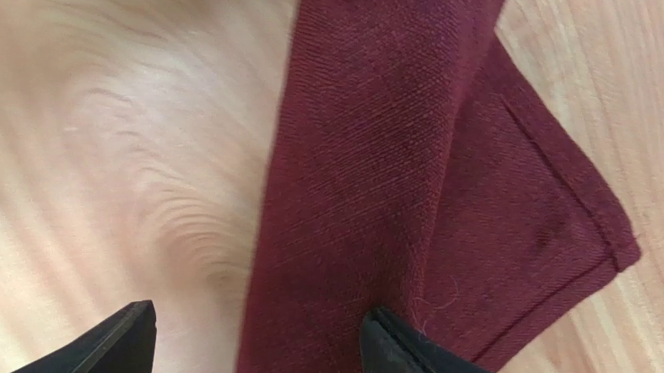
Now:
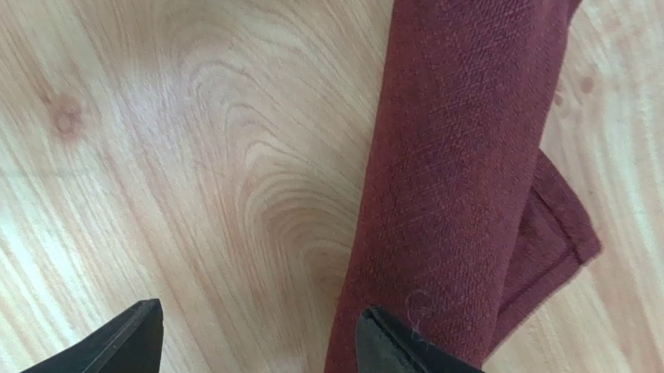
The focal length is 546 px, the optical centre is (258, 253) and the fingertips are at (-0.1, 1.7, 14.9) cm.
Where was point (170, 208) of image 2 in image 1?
[66, 239]
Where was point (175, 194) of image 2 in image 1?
[69, 226]
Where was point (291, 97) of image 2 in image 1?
[178, 121]
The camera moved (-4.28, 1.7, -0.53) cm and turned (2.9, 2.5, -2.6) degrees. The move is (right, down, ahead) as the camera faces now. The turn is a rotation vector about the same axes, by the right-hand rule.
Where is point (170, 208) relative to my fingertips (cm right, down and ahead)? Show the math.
Match in image 1: (66, 239)
Lens distortion: small
Corrected for the turn = (66, 239) rotated by (-2.9, -2.5, 2.6) degrees = (39, 257)
Parallax in x = 39 - 170 = -131 px
Pixels from centre = 39 - 258 = -219 px
Depth = (focal length × move right - pixels from centre × move ahead) / parallax = (546 × (-4.28) - (-219) × (-0.53)) / (-131) = (-2336.88 - 116.07) / (-131) = -2452.95 / (-131) = 18.7 cm
Right of the camera = (x - centre x) × depth / focal length = (170 - 258) × 18.7 / 546 = -3.0 cm
Down from the camera = (y - centre y) × depth / focal length = (208 - 253) × 18.7 / 546 = -1.5 cm
Offset = (right, down, depth) - fingertips = (-3.0, -1.5, 18.7) - (-0.1, 1.7, 14.9) = (-2.9, -3.2, 3.8) cm
Between the fingers? no
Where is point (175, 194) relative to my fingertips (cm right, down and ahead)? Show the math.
Match in image 1: (69, 226)
Lens distortion: small
Corrected for the turn = (69, 226) rotated by (-2.9, -2.5, 2.6) degrees = (43, 244)
Parallax in x = 43 - 175 = -132 px
Pixels from centre = 43 - 258 = -215 px
Depth = (focal length × move right - pixels from centre × move ahead) / parallax = (546 × (-4.28) - (-215) × (-0.53)) / (-132) = (-2336.88 - 113.95) / (-132) = -2450.83 / (-132) = 18.6 cm
Right of the camera = (x - centre x) × depth / focal length = (175 - 258) × 18.6 / 546 = -2.8 cm
Down from the camera = (y - centre y) × depth / focal length = (194 - 253) × 18.6 / 546 = -2.0 cm
Offset = (right, down, depth) - fingertips = (-2.8, -2.0, 18.6) - (-0.1, 1.7, 14.9) = (-2.7, -3.7, 3.7) cm
Between the fingers? no
